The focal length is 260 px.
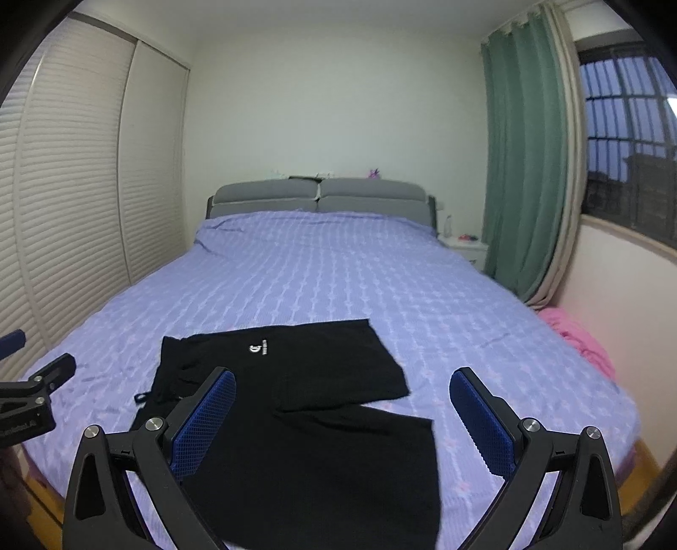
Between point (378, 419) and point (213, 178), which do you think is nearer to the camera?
point (378, 419)

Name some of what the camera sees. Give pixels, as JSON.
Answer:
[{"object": "pink cloth", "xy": [580, 334]}]

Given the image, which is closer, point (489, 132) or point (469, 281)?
point (469, 281)

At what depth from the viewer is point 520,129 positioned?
4.500ft

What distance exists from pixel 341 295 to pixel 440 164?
1.894 metres

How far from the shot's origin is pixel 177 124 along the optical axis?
1688 mm

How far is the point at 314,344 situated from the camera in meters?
0.530

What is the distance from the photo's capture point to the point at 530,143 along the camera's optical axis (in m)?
1.294

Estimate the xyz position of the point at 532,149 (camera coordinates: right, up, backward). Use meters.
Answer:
(1.341, 1.003, -1.299)

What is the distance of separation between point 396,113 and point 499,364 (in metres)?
2.177

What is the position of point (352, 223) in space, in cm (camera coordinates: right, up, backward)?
(5.7, 43.8, -169.2)

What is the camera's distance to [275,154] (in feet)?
6.529

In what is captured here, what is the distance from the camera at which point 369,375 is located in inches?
18.14

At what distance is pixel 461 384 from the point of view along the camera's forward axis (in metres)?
0.096

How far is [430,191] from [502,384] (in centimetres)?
206.2

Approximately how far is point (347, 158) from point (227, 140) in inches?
43.37

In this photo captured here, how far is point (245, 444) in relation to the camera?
11.80 inches

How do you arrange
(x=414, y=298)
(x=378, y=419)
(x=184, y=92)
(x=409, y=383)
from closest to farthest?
(x=378, y=419)
(x=409, y=383)
(x=414, y=298)
(x=184, y=92)
